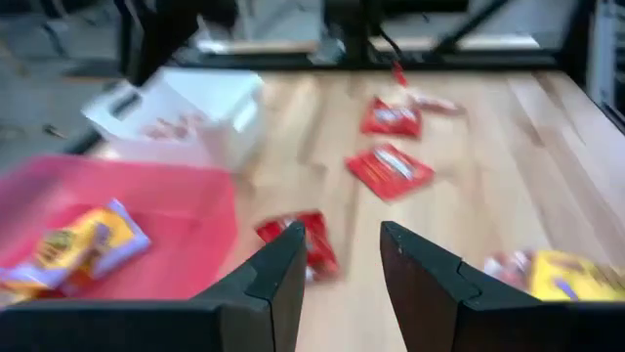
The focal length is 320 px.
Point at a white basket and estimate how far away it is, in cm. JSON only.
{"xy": [216, 94], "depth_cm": 46.8}
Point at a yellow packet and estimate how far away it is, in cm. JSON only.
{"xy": [569, 279], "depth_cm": 24.4}
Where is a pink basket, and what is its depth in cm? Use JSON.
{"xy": [177, 198], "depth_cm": 33.9}
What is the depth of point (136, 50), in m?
0.256
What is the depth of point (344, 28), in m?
0.567
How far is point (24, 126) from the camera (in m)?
2.445
